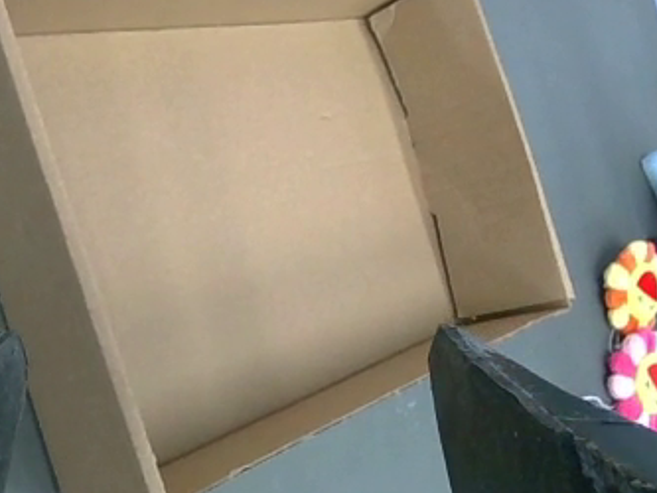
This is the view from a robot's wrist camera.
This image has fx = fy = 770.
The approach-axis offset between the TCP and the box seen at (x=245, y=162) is 7 inches.
